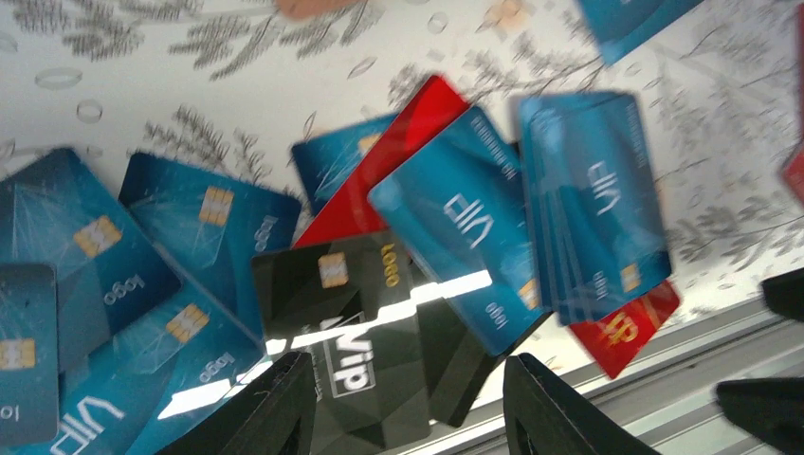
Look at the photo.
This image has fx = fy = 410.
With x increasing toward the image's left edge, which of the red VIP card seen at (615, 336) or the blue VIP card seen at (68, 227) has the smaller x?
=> the red VIP card
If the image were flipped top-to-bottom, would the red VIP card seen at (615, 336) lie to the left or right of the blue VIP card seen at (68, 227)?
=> right
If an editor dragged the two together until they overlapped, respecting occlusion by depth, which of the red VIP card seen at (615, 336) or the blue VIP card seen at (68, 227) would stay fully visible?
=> the blue VIP card
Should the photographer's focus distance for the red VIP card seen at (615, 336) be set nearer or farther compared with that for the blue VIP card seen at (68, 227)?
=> farther
